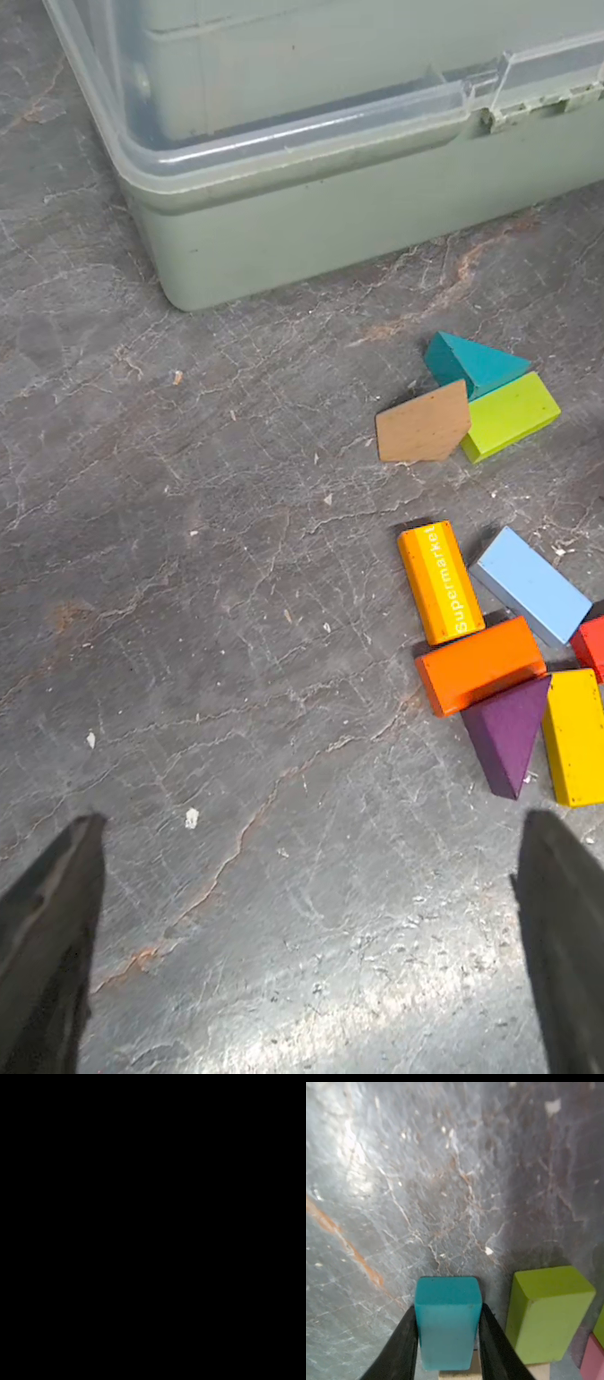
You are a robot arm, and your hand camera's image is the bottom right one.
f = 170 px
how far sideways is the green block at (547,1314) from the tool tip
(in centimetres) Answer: Right by 4.5 centimetres.
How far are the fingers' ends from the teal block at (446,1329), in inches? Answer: 0.5 inches.
